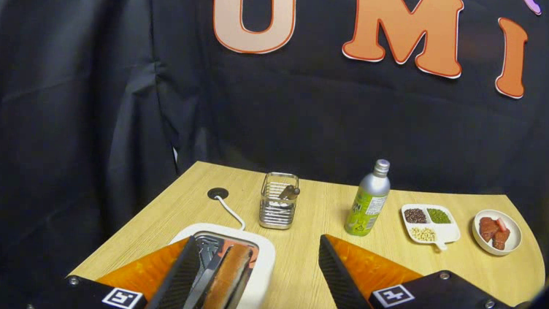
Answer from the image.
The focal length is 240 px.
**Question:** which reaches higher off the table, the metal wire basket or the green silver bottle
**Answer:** the green silver bottle

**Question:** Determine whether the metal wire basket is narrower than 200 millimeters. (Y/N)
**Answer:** Y

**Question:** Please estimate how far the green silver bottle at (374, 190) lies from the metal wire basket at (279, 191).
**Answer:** about 190 millimeters

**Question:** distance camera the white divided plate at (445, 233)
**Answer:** about 389 millimeters

